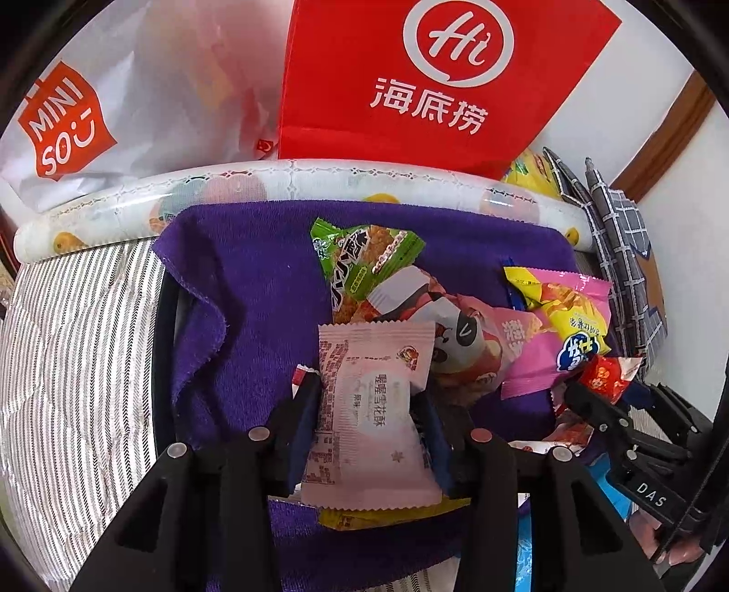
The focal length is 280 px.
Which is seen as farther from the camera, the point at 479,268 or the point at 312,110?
the point at 479,268

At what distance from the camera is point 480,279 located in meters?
0.21

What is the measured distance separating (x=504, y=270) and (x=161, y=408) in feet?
0.77

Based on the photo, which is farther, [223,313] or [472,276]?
[472,276]

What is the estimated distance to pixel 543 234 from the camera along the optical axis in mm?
228

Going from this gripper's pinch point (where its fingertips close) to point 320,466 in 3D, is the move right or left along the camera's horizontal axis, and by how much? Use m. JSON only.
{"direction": "left", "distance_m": 0.018}

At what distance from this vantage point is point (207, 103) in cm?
12.9

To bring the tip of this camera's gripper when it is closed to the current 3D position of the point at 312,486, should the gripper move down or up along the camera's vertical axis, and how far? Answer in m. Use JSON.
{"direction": "down", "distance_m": 0.030}

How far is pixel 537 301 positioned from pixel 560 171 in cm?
29.6

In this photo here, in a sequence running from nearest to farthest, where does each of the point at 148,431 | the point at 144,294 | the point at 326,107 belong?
1. the point at 148,431
2. the point at 144,294
3. the point at 326,107

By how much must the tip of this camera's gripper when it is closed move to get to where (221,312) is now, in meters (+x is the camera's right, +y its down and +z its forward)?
(-0.077, -0.033, 0.002)

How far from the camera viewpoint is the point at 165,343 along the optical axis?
10.9 centimetres

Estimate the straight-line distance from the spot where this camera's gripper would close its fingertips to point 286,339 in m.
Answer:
0.06

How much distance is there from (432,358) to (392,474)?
49 millimetres

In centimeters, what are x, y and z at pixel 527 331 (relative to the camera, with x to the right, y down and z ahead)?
(7.5, 1.0, 11.8)

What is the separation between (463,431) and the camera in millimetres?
78

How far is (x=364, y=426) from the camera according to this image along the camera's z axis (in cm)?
9.6

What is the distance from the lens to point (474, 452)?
68 millimetres

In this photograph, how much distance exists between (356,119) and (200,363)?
19.5 cm

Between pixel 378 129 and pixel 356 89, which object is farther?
pixel 378 129

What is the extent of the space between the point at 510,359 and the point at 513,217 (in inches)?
6.29

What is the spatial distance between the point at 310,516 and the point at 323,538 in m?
0.01

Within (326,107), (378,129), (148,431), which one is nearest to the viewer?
(148,431)

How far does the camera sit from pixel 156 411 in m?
0.09

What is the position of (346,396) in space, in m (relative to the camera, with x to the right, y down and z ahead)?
(-0.009, 0.033, 0.103)

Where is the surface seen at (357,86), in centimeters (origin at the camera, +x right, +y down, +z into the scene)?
(-0.8, -15.8, 15.2)

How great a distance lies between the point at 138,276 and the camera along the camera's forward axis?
0.15 meters
